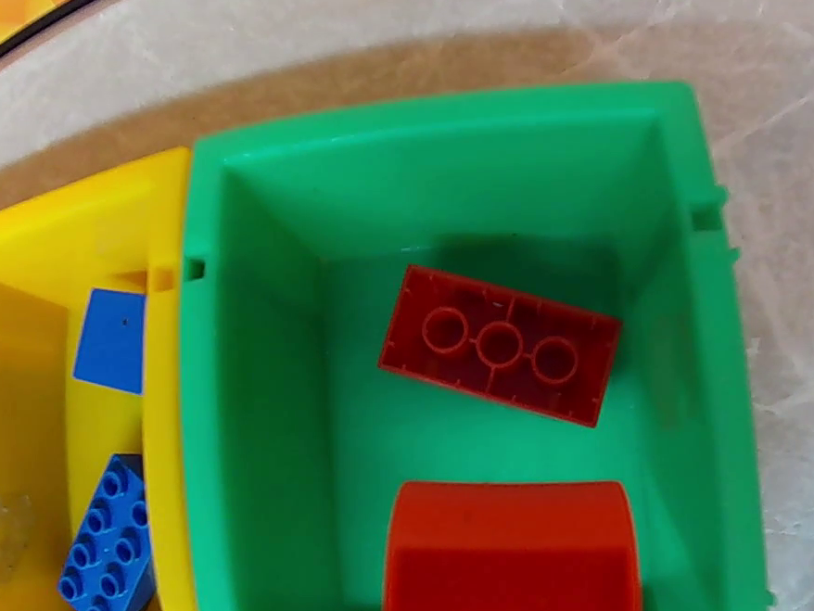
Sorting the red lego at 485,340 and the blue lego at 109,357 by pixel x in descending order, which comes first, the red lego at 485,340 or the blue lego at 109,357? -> the red lego
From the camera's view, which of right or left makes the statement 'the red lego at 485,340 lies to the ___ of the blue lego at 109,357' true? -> right
